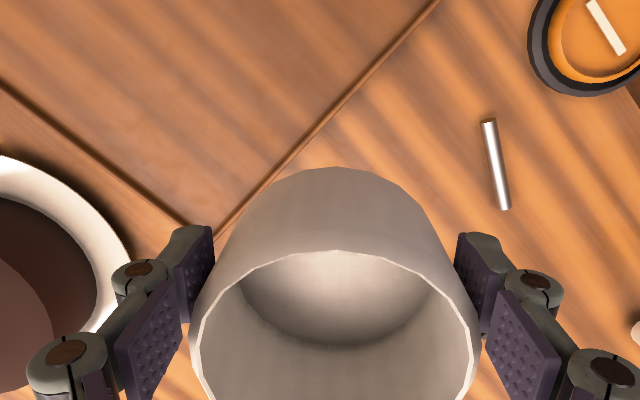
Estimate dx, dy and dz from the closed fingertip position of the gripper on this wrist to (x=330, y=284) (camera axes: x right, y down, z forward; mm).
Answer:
(0, 14, 32)

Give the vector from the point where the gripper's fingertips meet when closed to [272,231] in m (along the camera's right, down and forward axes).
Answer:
(-0.018, -0.015, -0.029)

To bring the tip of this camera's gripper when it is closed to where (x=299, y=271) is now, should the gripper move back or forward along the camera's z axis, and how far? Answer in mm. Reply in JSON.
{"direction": "forward", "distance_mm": 30}

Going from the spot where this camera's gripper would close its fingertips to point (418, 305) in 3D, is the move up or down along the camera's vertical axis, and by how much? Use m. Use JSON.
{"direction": "down", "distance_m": 0.024}

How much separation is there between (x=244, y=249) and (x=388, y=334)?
0.101 m

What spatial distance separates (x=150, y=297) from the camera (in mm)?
103

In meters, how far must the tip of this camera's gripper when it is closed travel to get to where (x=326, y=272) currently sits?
0.030

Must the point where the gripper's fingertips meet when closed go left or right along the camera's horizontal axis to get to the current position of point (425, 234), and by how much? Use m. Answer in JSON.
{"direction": "right", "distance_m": 0.029}

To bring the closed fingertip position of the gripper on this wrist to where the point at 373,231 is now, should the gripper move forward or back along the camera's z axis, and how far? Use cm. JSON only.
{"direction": "back", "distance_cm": 3.4}

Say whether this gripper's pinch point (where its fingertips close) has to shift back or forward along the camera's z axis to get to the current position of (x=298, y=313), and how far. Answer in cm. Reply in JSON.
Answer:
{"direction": "forward", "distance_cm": 3.9}

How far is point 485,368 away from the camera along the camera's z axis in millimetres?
518

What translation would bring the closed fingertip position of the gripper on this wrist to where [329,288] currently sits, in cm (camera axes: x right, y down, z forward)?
(-0.1, 1.6, 3.3)

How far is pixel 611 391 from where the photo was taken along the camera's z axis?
0.076 metres

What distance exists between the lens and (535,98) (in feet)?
1.264

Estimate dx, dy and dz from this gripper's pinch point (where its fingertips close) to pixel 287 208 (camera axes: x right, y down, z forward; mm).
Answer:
(-15, -21, -17)

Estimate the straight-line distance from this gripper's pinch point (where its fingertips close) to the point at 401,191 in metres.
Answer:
0.039

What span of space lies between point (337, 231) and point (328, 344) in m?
0.101

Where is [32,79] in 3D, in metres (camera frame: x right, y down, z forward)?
(-0.289, -0.121, 0.386)

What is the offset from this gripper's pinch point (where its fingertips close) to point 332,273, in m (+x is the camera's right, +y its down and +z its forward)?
(0.001, 0.008, 0.029)

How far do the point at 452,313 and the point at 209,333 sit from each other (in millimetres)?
87
